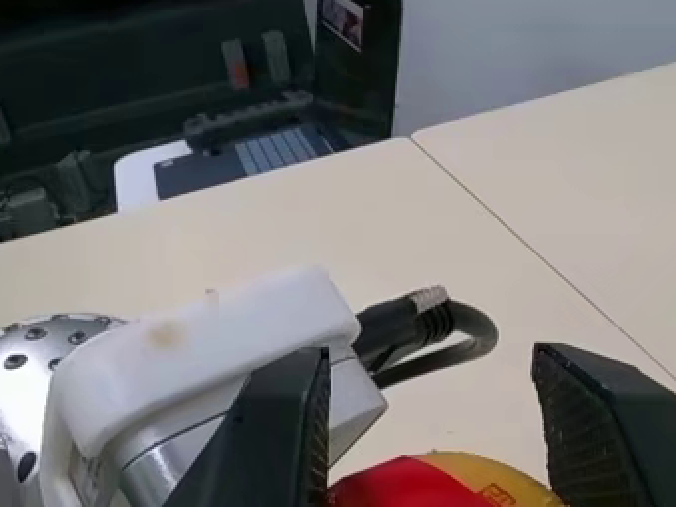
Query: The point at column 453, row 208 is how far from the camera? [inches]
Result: It's 21.8 in away.
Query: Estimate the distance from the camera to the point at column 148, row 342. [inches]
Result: I'd estimate 4.5 in.
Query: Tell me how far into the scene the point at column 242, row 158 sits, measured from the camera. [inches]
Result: It's about 39.7 in away.
